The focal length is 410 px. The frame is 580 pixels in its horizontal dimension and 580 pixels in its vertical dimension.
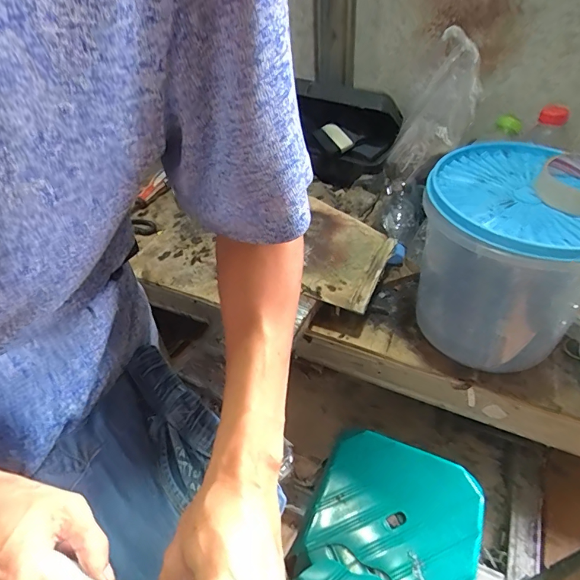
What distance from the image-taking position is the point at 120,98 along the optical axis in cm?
20.5

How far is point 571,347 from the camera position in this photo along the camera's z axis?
1.671ft

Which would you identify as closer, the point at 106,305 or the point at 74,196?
the point at 74,196

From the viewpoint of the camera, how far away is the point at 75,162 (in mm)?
211

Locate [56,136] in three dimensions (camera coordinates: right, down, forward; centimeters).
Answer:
(-11.1, -7.3, 19.6)

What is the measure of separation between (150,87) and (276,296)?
18.8cm

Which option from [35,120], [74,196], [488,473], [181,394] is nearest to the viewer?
[35,120]

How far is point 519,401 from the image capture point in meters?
0.476

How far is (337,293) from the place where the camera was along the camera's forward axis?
1.716ft

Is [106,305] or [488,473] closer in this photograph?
[106,305]

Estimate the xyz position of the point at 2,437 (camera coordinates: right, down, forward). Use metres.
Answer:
(-0.239, 0.123, 0.343)

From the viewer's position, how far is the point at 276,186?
28.2cm

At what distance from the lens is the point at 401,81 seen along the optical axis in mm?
826

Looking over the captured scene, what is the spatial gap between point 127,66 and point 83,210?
0.083 metres

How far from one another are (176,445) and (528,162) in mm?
462

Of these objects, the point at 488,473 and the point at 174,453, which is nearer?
the point at 174,453

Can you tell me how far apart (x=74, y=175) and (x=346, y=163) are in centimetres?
59.9

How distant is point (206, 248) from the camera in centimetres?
69.6

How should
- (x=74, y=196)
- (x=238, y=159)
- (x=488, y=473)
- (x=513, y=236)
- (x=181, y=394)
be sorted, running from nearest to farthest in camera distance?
(x=74, y=196) → (x=238, y=159) → (x=513, y=236) → (x=181, y=394) → (x=488, y=473)

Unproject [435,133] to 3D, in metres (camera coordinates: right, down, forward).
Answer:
(0.227, -0.243, 0.645)

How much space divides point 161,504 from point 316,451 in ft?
3.192

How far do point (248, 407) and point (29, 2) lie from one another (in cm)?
27.3

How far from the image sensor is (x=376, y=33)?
0.821 meters
